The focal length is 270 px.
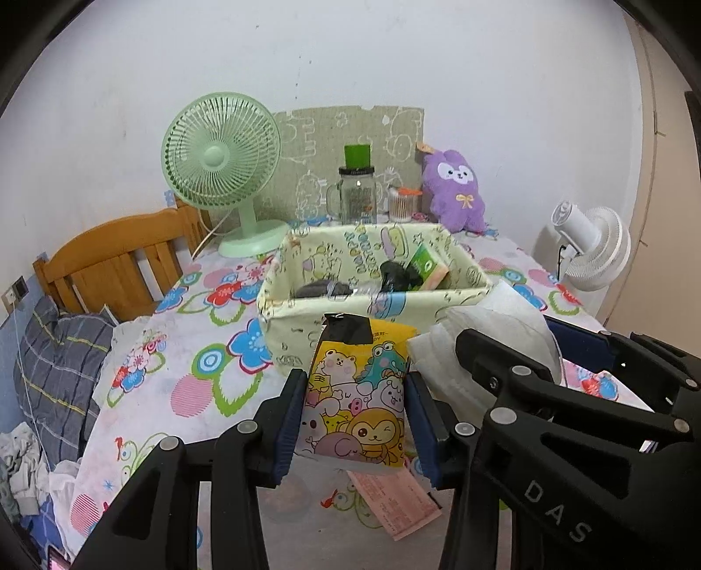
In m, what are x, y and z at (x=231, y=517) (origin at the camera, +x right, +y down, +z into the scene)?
(-0.027, 0.046, 0.041)

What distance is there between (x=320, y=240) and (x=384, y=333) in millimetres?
218

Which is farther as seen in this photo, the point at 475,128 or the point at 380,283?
the point at 475,128

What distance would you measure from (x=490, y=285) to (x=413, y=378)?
139mm

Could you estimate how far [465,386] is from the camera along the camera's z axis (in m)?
0.10

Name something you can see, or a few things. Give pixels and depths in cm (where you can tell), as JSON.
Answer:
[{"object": "wooden headboard", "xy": [110, 268]}, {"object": "pale green fabric box", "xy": [307, 325], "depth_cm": 20.3}, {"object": "yellow cartoon-animal pack", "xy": [357, 404], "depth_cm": 10.7}, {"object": "purple plush", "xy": [456, 189], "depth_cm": 52.1}, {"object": "white fan", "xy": [592, 250]}, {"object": "glass jar", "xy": [357, 197]}]

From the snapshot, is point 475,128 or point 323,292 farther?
point 475,128

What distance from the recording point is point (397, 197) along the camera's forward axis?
1.841 feet

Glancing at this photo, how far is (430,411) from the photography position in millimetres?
83

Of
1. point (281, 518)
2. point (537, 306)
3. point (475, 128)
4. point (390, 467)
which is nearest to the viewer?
point (390, 467)

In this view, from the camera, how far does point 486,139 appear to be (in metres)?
0.55

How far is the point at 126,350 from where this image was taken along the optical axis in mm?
408

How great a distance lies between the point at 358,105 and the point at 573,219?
63.2cm

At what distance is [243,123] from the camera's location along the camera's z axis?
32.4 centimetres

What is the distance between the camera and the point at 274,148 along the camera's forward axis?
37.8 centimetres

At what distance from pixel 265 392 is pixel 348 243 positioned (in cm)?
19.5

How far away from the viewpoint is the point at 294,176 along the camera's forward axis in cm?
58.8

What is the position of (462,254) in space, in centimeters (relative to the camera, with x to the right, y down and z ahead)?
(11.1, -5.4, 25.6)
